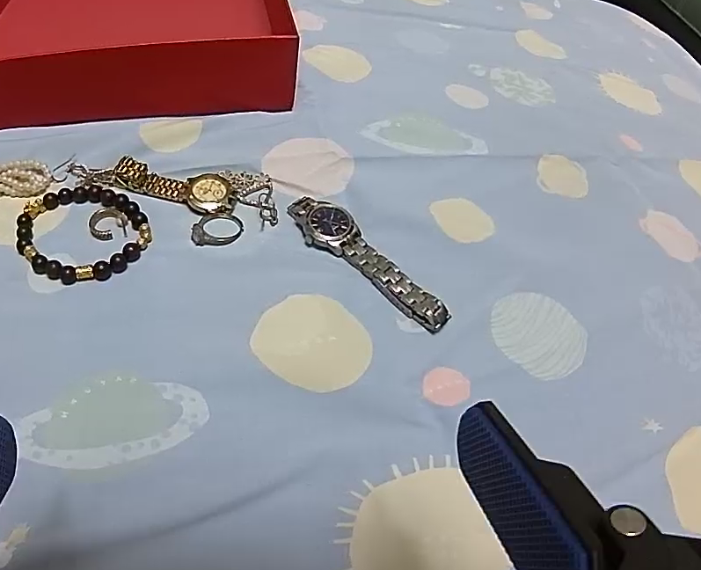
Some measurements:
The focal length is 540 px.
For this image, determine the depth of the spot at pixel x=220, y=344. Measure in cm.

20.7

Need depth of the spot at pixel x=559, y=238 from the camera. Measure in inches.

10.7

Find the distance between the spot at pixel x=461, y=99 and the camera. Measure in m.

0.339

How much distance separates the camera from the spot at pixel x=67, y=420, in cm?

17.5

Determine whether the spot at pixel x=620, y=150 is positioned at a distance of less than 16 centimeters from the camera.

No

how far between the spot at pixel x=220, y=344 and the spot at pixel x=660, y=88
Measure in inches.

17.6

